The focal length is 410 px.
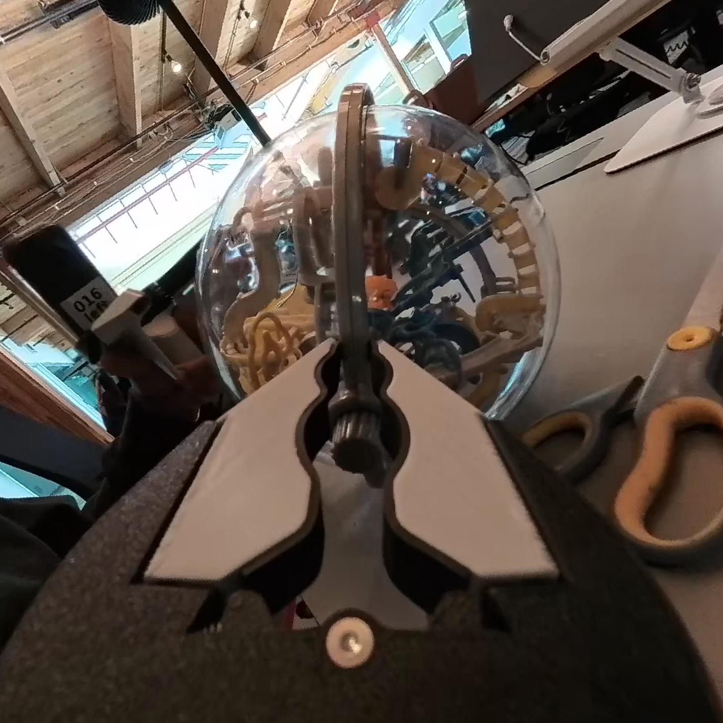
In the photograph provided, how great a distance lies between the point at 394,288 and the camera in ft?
0.55

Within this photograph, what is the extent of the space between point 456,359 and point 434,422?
0.247 feet

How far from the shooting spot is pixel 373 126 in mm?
169

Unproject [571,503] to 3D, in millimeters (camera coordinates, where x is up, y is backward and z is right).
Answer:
(-27, -75, 39)

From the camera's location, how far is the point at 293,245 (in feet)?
0.55

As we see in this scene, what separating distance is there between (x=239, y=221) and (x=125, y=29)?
5.29 meters

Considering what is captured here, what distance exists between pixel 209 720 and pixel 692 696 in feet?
0.19

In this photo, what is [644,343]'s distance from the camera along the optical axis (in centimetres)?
22.9

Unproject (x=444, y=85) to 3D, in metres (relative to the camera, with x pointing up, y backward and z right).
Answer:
(1.437, -2.247, 0.435)

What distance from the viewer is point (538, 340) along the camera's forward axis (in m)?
0.18

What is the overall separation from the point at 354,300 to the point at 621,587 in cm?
10.7

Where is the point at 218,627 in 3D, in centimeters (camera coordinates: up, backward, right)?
(-4.0, -5.9, -2.1)

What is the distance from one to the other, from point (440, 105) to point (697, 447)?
2517 millimetres

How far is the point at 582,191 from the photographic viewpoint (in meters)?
0.49

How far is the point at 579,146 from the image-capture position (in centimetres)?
65.7

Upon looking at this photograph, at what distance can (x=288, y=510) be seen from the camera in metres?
0.07

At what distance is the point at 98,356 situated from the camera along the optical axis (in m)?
0.28

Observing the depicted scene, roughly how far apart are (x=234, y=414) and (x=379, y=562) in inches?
6.51
